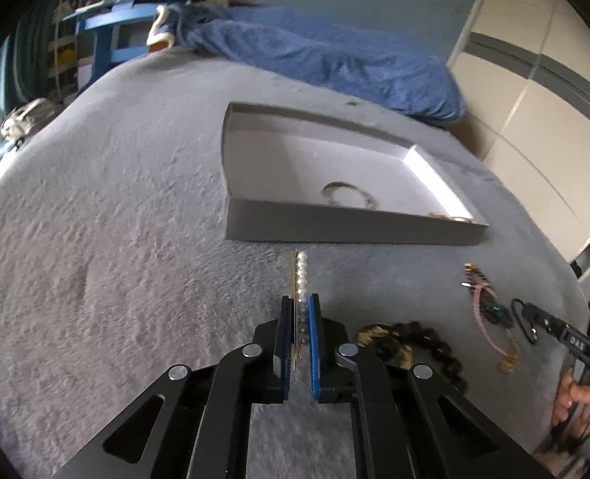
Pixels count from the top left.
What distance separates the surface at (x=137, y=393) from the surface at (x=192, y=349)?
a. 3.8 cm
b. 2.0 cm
a
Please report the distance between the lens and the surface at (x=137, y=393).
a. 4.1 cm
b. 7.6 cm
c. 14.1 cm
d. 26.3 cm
b
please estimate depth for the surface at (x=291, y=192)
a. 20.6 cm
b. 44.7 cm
a
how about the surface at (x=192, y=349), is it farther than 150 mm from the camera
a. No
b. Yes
a
